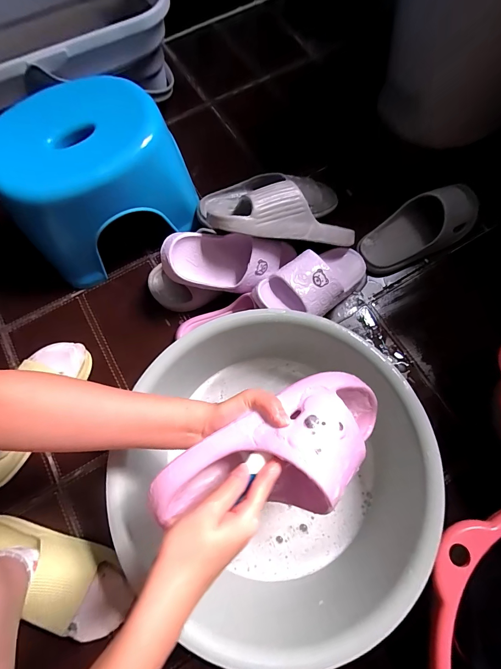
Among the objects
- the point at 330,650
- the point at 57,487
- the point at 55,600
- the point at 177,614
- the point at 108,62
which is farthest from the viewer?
the point at 108,62

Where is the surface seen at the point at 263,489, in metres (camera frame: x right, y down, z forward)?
(0.012, 0.134, 0.277)

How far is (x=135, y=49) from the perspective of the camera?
62.1 centimetres

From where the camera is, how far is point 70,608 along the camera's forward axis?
1.399 feet

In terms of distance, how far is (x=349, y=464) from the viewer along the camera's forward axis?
30.0cm

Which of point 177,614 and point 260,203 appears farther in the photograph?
point 260,203

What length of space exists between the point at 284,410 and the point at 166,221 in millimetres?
437

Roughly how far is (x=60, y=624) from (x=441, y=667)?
0.461 meters

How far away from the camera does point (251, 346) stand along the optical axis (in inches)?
21.25

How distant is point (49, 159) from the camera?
0.488 metres

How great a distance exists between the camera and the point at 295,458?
11.05 inches

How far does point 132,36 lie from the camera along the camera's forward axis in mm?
601

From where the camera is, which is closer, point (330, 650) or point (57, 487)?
point (330, 650)

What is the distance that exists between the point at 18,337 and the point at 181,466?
0.501m

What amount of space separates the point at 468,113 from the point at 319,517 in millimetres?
773

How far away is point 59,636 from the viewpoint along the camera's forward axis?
42.6 cm

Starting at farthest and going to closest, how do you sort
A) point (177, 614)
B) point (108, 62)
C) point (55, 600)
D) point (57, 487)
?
1. point (108, 62)
2. point (57, 487)
3. point (55, 600)
4. point (177, 614)

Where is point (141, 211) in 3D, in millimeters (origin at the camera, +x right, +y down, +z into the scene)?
(-184, -207, 537)

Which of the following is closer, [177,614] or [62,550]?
[177,614]

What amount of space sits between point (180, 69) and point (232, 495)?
3.048ft

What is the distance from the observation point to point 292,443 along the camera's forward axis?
0.942 ft

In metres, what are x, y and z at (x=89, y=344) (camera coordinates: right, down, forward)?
(-0.296, 0.019, 0.587)

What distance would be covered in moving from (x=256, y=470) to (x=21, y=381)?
23.8 cm
